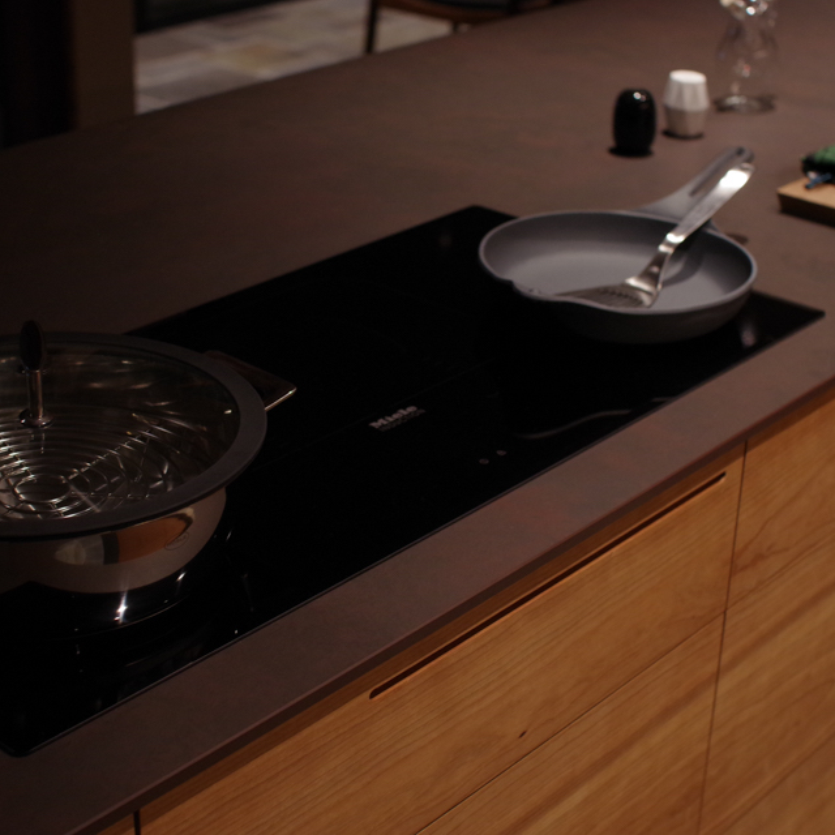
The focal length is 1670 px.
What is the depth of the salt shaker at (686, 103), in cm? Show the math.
Edge pixels: (686, 70), (686, 138)
Real size ≈ 8.5 cm
Size in pixels = 138 - 70 = 68 px
Distance from the camera = focal length * real size / size in pixels = 1670 * 8.5 / 68 = 208.8 cm
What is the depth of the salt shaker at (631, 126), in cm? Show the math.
Edge pixels: (636, 88), (632, 156)
Real size ≈ 8.2 cm
Size in pixels = sqrt((636 - 632)^2 + (156 - 88)^2) = 68 px
Distance from the camera = focal length * real size / size in pixels = 1670 * 8.2 / 68 = 201.4 cm
